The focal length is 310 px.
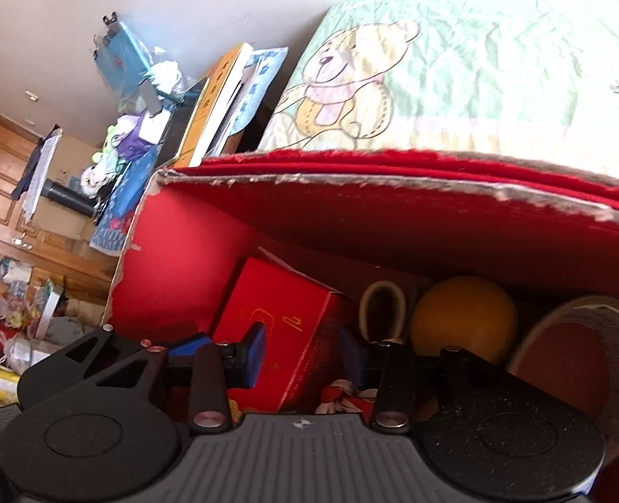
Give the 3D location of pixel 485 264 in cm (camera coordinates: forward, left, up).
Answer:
(12.3, -7.9, -0.6)

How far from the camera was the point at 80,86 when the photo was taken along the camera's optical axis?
753mm

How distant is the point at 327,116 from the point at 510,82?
186mm

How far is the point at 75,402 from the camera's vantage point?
1.92 inches

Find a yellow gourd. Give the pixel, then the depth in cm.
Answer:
(464,316), 12.7 cm

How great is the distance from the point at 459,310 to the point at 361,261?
0.100 metres

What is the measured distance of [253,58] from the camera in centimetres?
46.3

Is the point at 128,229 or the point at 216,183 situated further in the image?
the point at 128,229

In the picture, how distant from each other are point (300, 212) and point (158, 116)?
62.6cm

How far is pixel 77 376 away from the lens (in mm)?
112

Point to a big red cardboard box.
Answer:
(344, 233)

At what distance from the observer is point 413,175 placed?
82mm

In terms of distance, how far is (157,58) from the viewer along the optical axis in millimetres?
560

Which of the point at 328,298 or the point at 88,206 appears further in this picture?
the point at 88,206

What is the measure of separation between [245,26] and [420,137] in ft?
1.561

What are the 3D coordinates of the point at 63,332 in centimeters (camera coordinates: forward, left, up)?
(144.1, 153.5, -51.0)

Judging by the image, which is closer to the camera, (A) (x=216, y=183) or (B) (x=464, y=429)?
(B) (x=464, y=429)

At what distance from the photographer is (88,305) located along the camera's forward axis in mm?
1707

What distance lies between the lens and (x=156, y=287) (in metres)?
0.187
